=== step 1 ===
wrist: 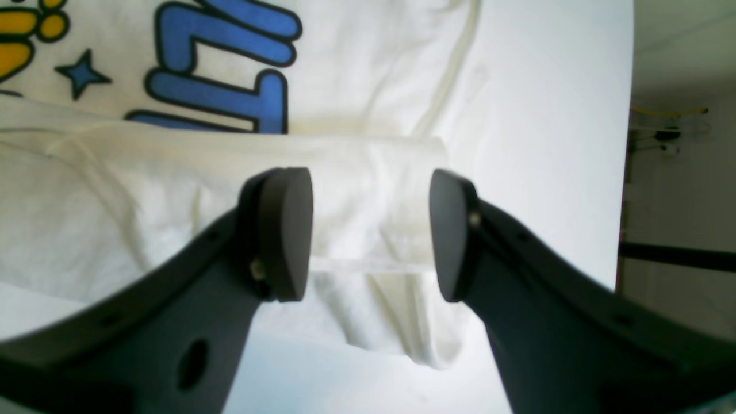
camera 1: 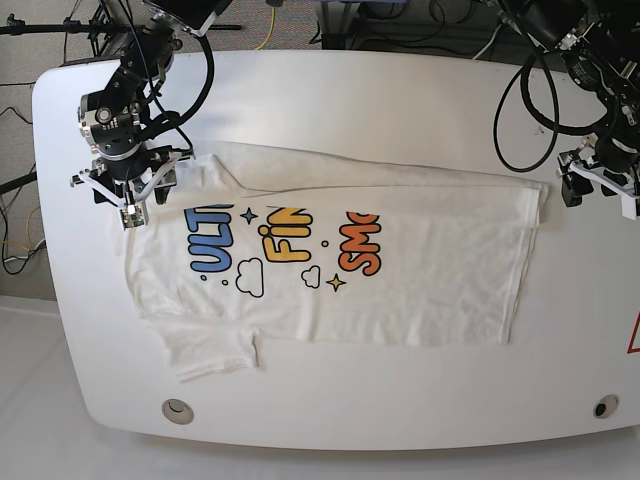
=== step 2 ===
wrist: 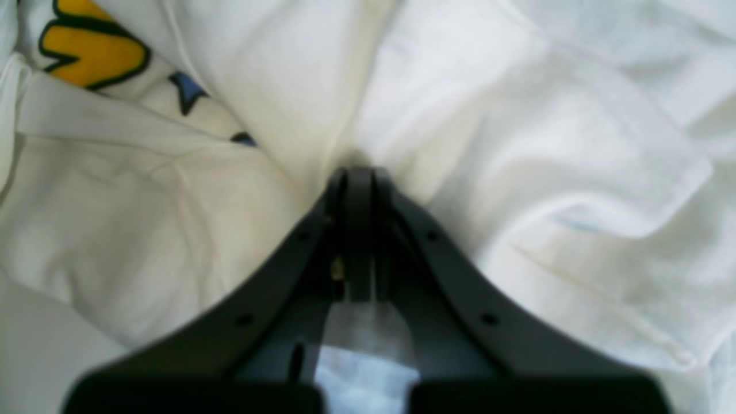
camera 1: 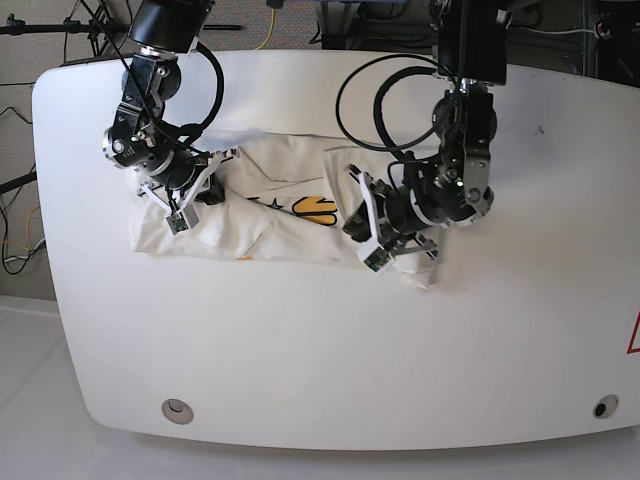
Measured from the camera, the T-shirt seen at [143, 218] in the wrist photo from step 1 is 15.1 cm away.
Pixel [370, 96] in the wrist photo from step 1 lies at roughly 21.2 cm from the camera.
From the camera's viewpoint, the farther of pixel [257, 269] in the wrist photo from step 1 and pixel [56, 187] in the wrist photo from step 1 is pixel [56, 187] in the wrist photo from step 1.
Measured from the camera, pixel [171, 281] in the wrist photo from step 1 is 6.2 cm away.
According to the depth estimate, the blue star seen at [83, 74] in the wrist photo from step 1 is 15.8 cm from the camera.
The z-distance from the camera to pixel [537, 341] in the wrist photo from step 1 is 6.5 cm.
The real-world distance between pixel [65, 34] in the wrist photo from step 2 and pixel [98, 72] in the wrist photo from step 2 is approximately 2.5 cm.
